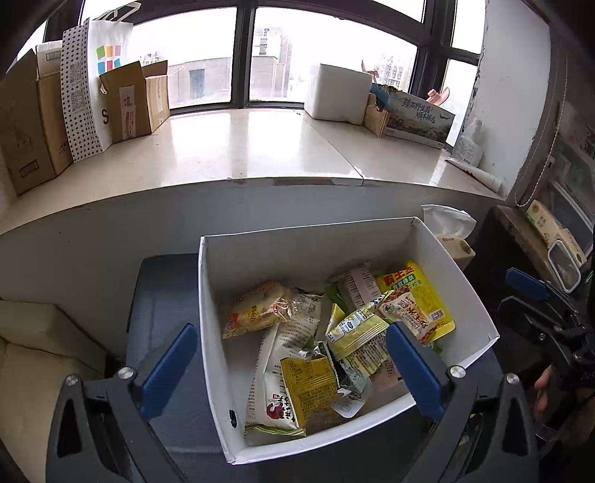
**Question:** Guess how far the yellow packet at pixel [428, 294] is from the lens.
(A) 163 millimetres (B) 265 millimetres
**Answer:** B

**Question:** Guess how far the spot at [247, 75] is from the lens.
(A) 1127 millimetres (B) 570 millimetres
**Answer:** B

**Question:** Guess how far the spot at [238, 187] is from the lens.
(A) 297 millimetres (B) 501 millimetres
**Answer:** A

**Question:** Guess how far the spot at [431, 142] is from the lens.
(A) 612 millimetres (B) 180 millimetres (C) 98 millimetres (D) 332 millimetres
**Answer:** A

